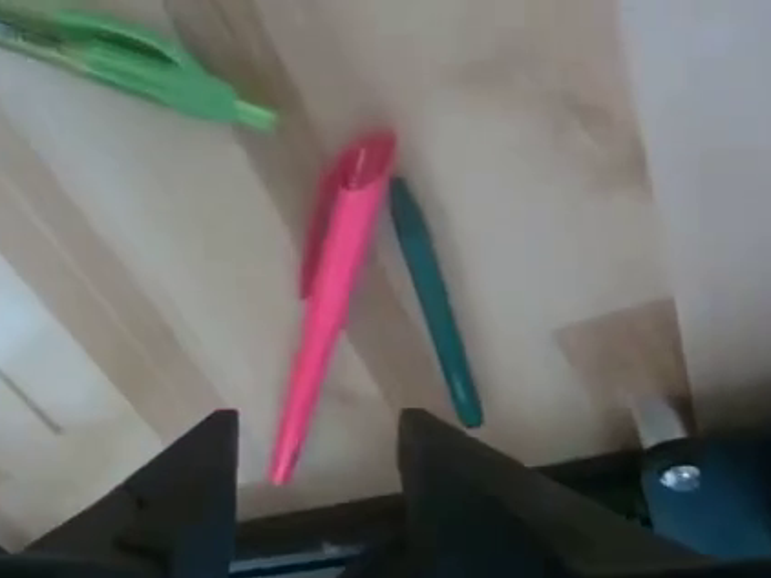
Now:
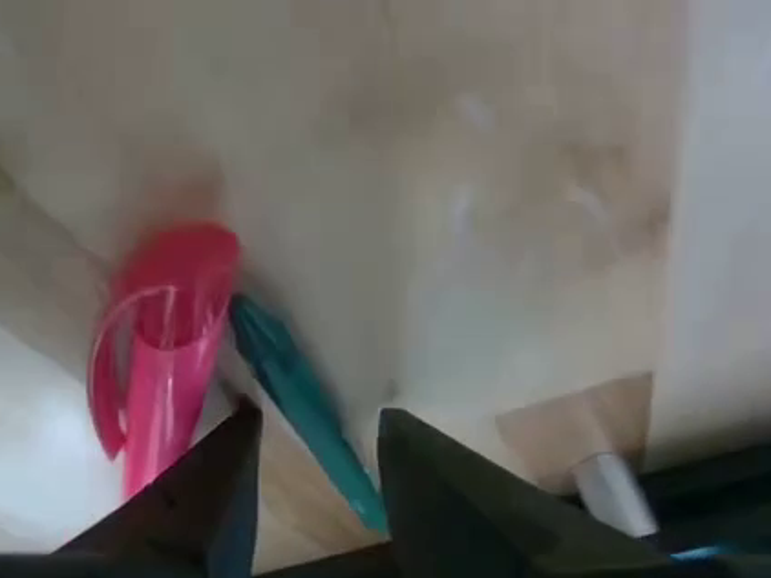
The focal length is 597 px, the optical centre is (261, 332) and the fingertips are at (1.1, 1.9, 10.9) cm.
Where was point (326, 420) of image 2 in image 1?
[437, 281]
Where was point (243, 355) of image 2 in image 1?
[391, 215]
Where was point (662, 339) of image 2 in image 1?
[670, 270]
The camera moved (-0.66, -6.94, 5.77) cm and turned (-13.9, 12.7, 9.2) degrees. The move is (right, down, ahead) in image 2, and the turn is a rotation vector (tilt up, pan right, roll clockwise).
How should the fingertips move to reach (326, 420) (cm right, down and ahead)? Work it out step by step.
Match in image 1: (437, 281)
Lens distortion: small
Without the rotation = (437, 281) rotated by (13.9, -12.7, -9.2) degrees = (283, 116)
Disparity in y = 116 - 420 = -304 px
Pixels from centre = 116 - 332 = -216 px
Depth = (focal length · move down - pixels from centre · move ahead) / disparity = (597 · (-6.94) - (-216) · 5.77) / (-304) = (-4143.18 - (-1246.32)) / (-304) = -2896.86 / (-304) = 9.5 cm
Right of the camera = (x - centre x) · depth / focal length = (326 - 261) · 9.5 / 597 = 1.0 cm
Down from the camera = (y - centre y) · depth / focal length = (420 - 332) · 9.5 / 597 = 1.4 cm
Offset = (right, down, depth) - fingertips = (1.0, 1.4, 9.5) - (1.1, 1.9, 10.9) = (-0.1, -0.5, -1.4) cm
Is that point where the fingertips would close? yes
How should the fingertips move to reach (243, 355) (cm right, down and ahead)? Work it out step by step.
Match in image 1: (391, 215)
Lens distortion: small
Without the rotation = (391, 215) rotated by (13.9, -12.7, -9.2) degrees = (228, 48)
Disparity in y = 48 - 355 = -307 px
Pixels from centre = 48 - 332 = -284 px
Depth = (focal length · move down - pixels from centre · move ahead) / disparity = (597 · (-6.94) - (-284) · 5.77) / (-307) = (-4143.18 - (-1638.68)) / (-307) = -2504.5 / (-307) = 8.2 cm
Right of the camera = (x - centre x) · depth / focal length = (243 - 261) · 8.2 / 597 = -0.2 cm
Down from the camera = (y - centre y) · depth / focal length = (355 - 332) · 8.2 / 597 = 0.3 cm
Offset = (right, down, depth) - fingertips = (-0.2, 0.3, 8.2) - (1.1, 1.9, 10.9) = (-1.3, -1.6, -2.7) cm
Is that point where the fingertips would close? no
